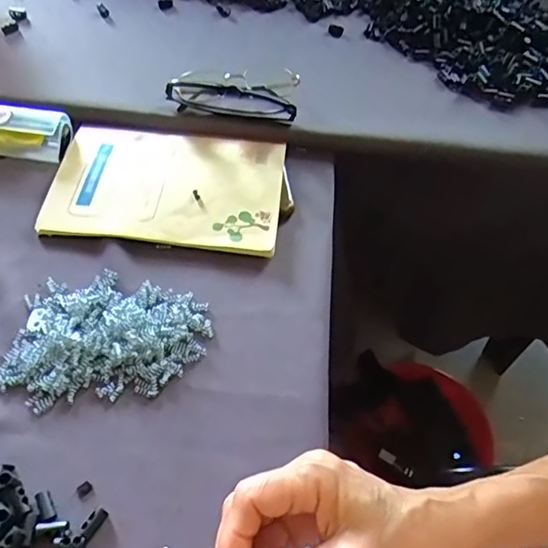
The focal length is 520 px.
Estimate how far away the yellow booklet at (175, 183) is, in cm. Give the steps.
Endpoints: (53, 180), (281, 202)
Real size ≈ 21.3 cm
Size in the image = √((281 - 53)² + (202 - 180)²) = 229 px
Depth = focal length · real size / size in the image = 520 · 21.3 / 229 = 48.4 cm
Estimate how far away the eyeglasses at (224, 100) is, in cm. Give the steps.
Endpoints: (165, 94), (296, 107)
Real size ≈ 13.6 cm
Size in the image = √((296 - 165)² + (107 - 94)²) = 132 px
Depth = focal length · real size / size in the image = 520 · 13.6 / 132 = 53.6 cm
